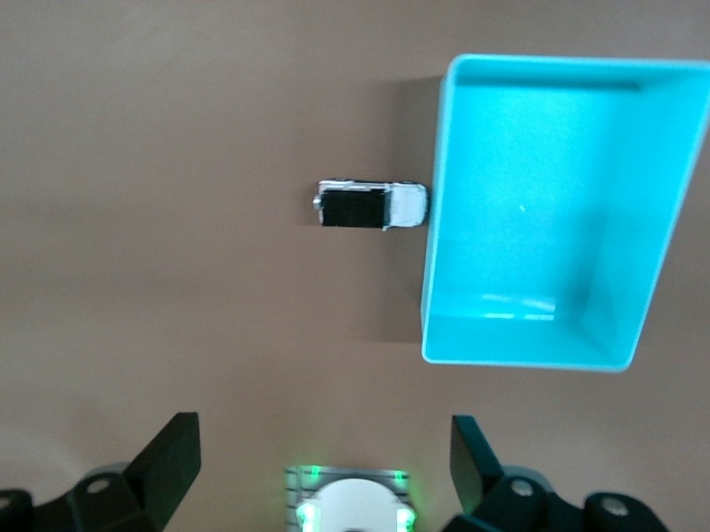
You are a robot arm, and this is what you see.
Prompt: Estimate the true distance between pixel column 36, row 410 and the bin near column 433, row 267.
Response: The distance is about 63.9 cm.

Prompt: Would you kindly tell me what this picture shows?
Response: A small white and black toy vehicle sits beside an empty bright blue bin on a plain brownish surface, with black gripper fingers and a green-lit device visible at the bottom edge.

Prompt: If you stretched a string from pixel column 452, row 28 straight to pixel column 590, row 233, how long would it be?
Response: That's roughly 29.0 cm.

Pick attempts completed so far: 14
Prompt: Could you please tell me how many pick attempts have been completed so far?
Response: So far, 14 pick attempts have been completed.

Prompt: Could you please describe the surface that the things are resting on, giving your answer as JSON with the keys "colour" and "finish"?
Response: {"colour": "brownish grey", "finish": "smooth and slightly shiny"}

